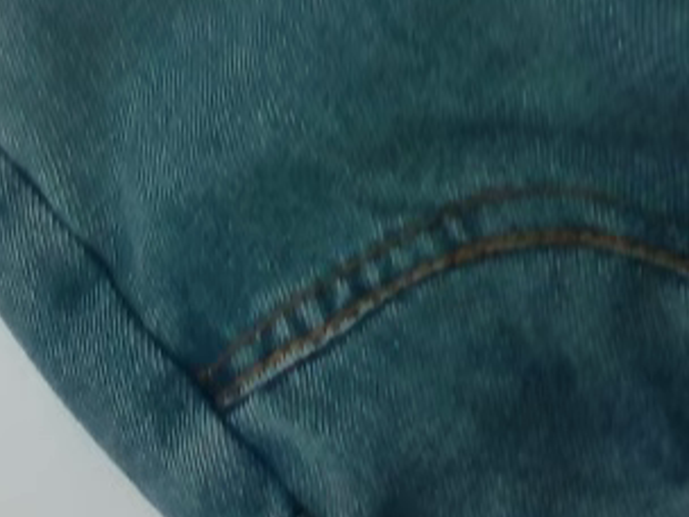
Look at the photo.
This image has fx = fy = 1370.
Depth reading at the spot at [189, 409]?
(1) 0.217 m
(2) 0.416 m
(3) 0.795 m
1
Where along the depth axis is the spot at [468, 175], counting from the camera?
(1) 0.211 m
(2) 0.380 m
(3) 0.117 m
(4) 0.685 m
1
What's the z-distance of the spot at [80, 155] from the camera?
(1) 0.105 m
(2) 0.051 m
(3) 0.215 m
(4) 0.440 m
3
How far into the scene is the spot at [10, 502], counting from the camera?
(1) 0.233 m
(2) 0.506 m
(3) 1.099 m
1
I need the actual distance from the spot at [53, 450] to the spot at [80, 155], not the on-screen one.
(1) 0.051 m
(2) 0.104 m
1
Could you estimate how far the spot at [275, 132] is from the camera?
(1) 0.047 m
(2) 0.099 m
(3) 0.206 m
3
